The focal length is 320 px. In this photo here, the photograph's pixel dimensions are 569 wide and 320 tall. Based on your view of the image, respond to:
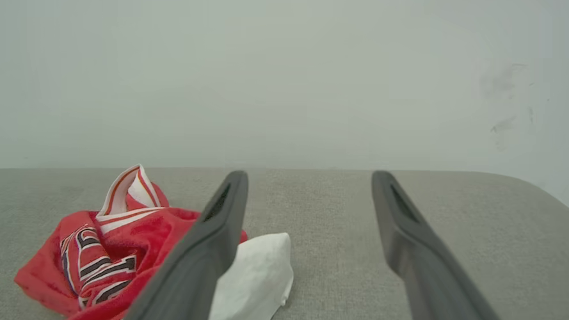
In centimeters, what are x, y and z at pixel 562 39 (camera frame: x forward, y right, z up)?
(54.0, 52.8, 23.1)

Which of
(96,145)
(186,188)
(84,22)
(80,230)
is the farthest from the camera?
(96,145)

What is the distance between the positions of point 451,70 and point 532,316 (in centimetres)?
48.7

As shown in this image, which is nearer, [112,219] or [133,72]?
[112,219]

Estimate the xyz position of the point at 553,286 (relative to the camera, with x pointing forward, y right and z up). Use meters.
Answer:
(0.261, 0.248, -0.117)

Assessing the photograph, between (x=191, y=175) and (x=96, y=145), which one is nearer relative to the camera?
(x=191, y=175)

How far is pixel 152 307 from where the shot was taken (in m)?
0.07

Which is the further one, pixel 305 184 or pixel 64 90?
pixel 64 90

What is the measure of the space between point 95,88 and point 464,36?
2.563 feet

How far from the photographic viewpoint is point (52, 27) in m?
0.67

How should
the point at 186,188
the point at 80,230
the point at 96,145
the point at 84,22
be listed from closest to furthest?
the point at 80,230 → the point at 186,188 → the point at 84,22 → the point at 96,145

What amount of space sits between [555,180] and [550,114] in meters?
0.16

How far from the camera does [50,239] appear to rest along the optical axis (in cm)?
28.2

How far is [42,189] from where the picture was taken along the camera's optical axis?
476mm

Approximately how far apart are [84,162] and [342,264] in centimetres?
75.1

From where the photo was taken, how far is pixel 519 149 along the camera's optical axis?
63.1 centimetres

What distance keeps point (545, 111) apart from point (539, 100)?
29 mm

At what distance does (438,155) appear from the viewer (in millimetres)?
662

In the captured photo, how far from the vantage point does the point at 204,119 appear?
70.3cm

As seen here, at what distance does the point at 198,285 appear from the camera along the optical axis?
7.3 centimetres

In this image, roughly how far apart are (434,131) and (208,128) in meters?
0.49

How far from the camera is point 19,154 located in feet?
2.67

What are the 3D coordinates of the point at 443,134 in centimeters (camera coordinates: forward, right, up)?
(64.2, 34.0, 5.5)
